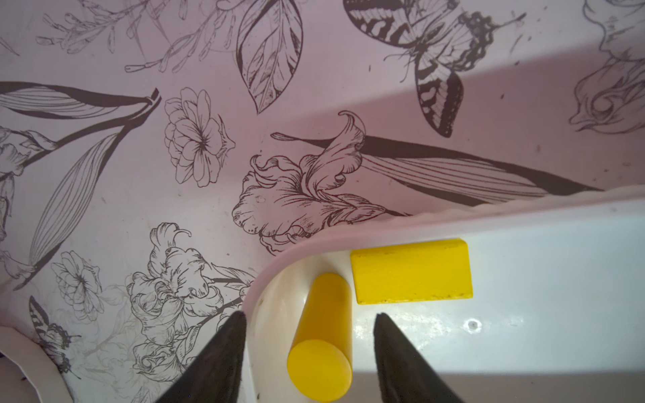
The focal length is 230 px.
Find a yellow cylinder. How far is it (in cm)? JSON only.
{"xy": [319, 361], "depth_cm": 10.1}
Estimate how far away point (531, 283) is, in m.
0.134
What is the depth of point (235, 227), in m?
0.169
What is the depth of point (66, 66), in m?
0.177
